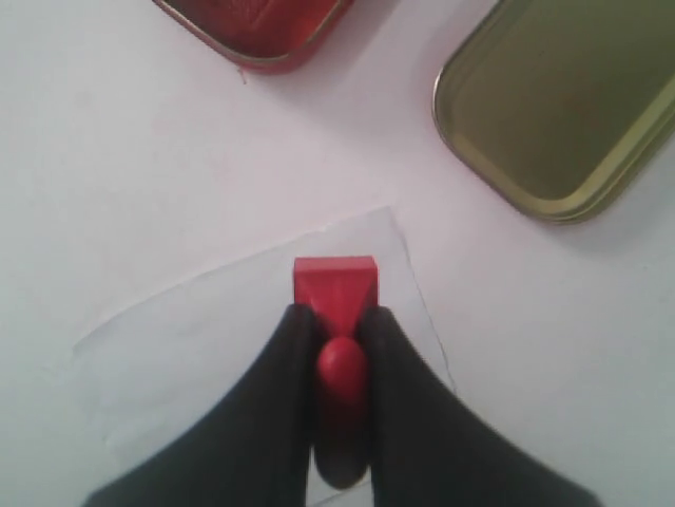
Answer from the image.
distance from camera to the point at x=624, y=117? Round it.

Somewhere near 22 cm.

How far away from the viewer does the red tin at x=253, y=21 sit? Round it.

It's 21 cm away.

So how far away from us is the point at x=146, y=365 in this picture? Round it.

It's roughly 22 cm from the lens.

